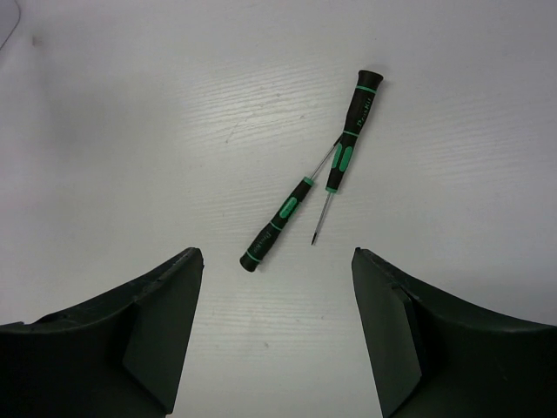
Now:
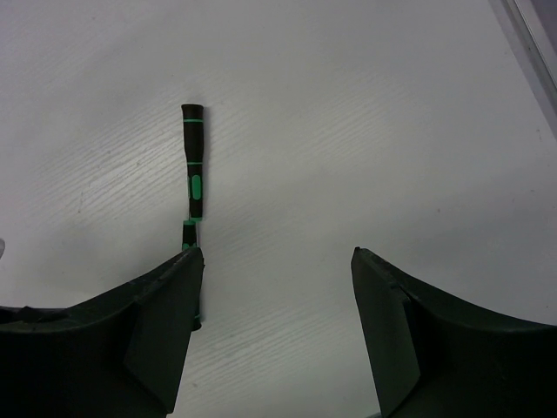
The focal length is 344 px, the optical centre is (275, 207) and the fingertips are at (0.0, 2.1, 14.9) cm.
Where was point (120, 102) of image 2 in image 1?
[307, 48]
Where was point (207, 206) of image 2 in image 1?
[346, 180]
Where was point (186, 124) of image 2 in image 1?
[358, 90]
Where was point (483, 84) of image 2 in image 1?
out of view
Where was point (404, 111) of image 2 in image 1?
out of view
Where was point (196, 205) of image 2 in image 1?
[336, 175]
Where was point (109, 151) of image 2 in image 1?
[278, 94]
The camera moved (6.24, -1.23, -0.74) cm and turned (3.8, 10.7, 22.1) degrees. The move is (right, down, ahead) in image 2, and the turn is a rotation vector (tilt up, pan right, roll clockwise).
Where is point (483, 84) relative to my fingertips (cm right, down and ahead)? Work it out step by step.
Match in image 1: out of view, so can't triangulate
Estimated depth ≈ 26.1 cm
Right of the camera ≈ 16.0 cm
Down from the camera ≈ -9.4 cm
Offset = (right, down, depth) - fingertips = (16.0, -9.4, 26.1) - (0.0, 2.1, 14.9) = (16.0, -11.5, 11.2) cm
Between the fingers? no
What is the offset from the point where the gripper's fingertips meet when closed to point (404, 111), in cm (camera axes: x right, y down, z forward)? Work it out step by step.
Match in image 1: out of view, so can't triangulate
Estimated depth ≈ 27.0 cm
Right of the camera = (x - centre x) · depth / focal length = (404 - 275) · 27.0 / 344 = 10.1 cm
Down from the camera = (y - centre y) · depth / focal length = (111 - 207) · 27.0 / 344 = -7.5 cm
Offset = (right, down, depth) - fingertips = (10.1, -7.5, 27.0) - (0.0, 2.1, 14.9) = (10.1, -9.6, 12.1) cm
Between the fingers? no
